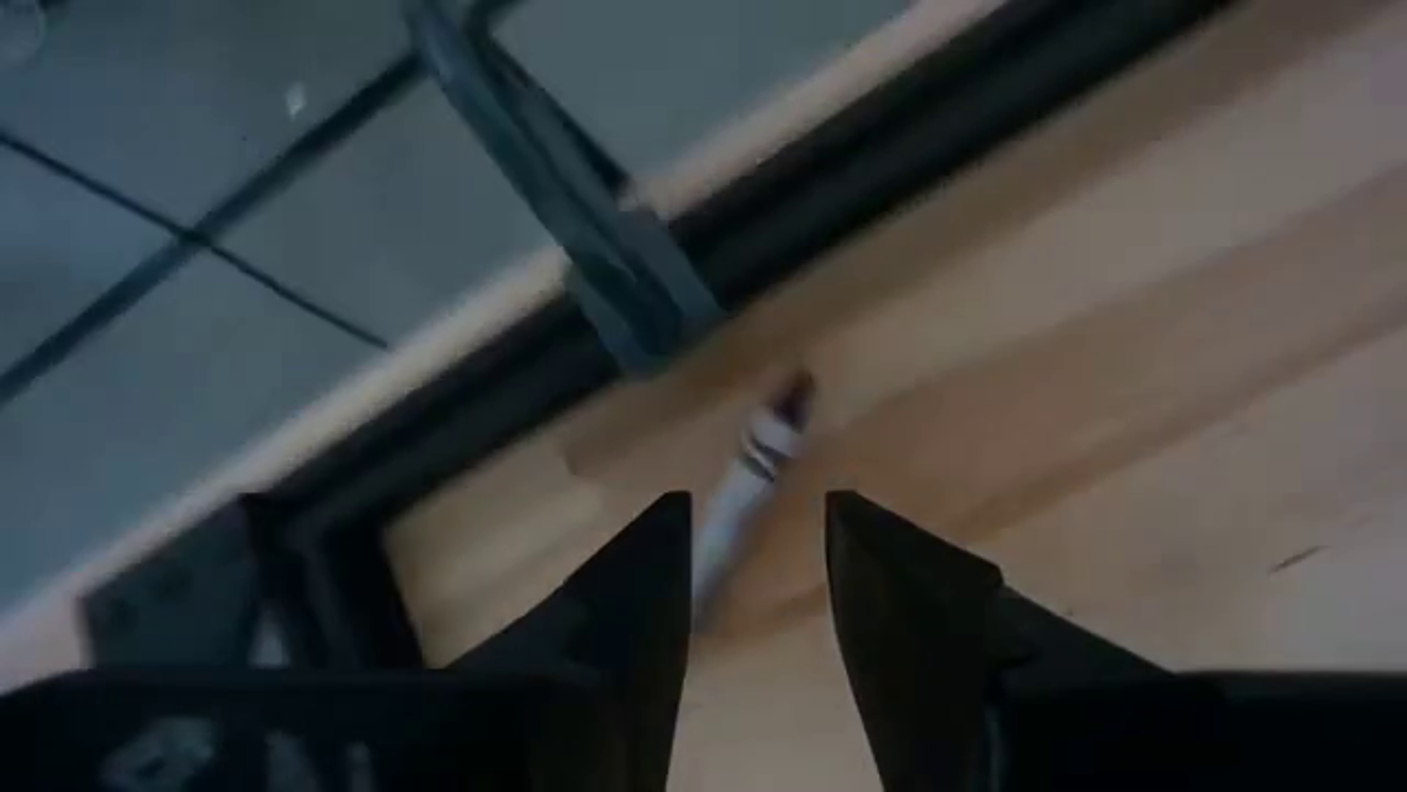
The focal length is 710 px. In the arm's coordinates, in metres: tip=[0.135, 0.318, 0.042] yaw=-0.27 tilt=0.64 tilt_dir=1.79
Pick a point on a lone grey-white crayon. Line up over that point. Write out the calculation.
Lone grey-white crayon: pixel (748, 471)
Spot straight below the gripper: (825, 533)
Offset right in the image ≈ -0.016 m
Offset up in the image ≈ 0.013 m
Image right, in the arm's axes = (cos(yaw), sin(yaw)) = (cos(-0.27), sin(-0.27)) = (0.964, -0.267)
Image up, in the arm's axes = (-sin(yaw), cos(yaw)) = (0.267, 0.964)
Move = offset right × image right + offset up × image up = -0.016 × (0.964, -0.267) + 0.013 × (0.267, 0.964) = (-0.012, 0.017) m
New position = tip + move = (0.135, 0.318) + (-0.012, 0.017) = (0.123, 0.335) m
Distance to move = √((-0.012)² + 0.017²) = 0.021 m
Already lined up (within 0.02 m)? 0.021 ≥ 0.02, so no
